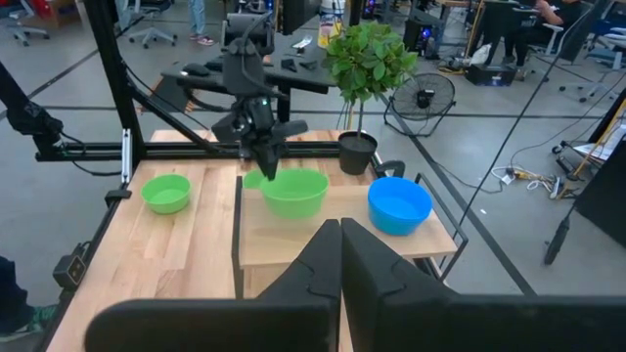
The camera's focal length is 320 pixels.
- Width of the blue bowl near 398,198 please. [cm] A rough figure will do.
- 11cm or so.
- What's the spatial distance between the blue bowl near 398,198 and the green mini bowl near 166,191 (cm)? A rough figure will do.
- 59cm or so.
